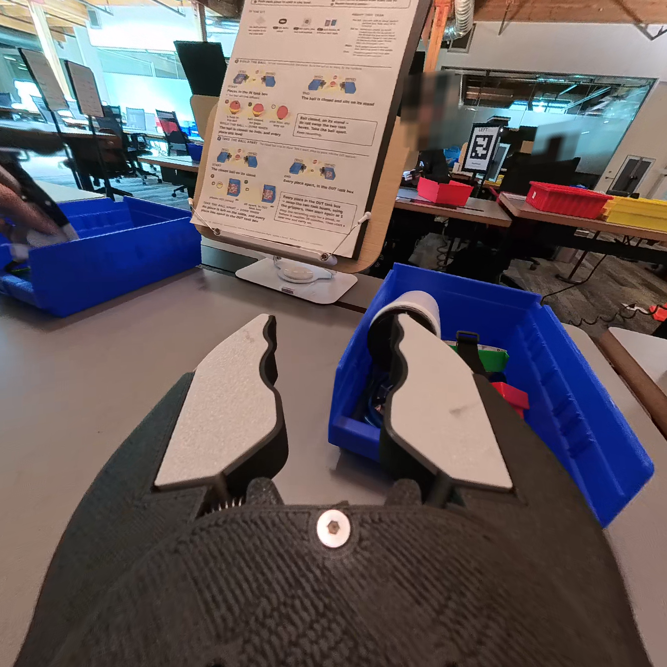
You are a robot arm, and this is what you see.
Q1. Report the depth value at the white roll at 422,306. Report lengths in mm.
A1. 275 millimetres.

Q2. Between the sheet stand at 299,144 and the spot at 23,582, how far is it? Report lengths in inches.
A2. 21.2 inches.

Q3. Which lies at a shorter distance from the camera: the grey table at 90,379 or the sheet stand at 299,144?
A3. The grey table.

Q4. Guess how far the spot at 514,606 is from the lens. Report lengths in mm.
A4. 42 millimetres.

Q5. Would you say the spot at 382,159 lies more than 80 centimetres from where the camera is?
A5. No.

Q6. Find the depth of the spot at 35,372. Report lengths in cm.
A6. 31.2 centimetres.

